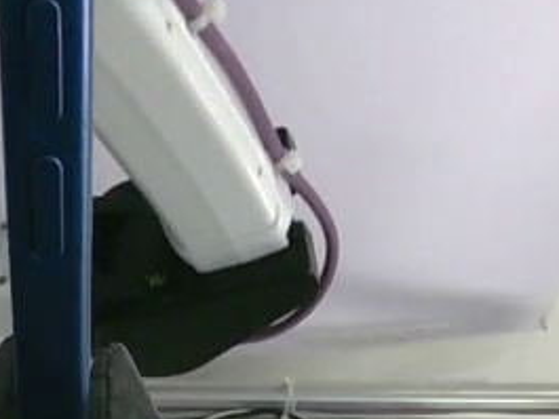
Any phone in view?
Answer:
yes
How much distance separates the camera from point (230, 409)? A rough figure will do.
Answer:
85 centimetres
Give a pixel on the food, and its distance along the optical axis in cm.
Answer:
not in this picture
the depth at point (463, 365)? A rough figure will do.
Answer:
106 centimetres
